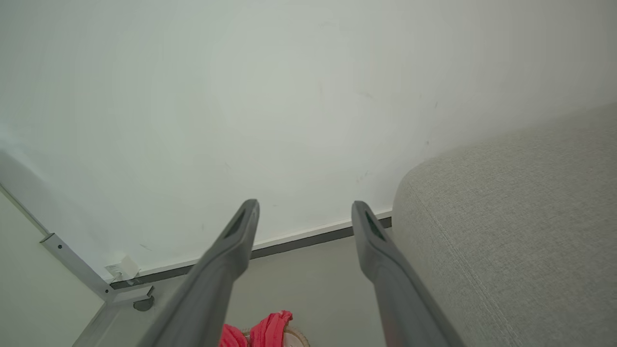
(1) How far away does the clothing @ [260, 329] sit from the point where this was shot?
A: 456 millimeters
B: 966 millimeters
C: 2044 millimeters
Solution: A
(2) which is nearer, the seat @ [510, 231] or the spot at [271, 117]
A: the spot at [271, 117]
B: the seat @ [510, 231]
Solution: B
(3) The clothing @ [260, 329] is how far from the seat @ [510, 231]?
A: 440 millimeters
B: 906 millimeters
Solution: A
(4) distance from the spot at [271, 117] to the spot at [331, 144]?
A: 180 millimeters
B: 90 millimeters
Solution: A
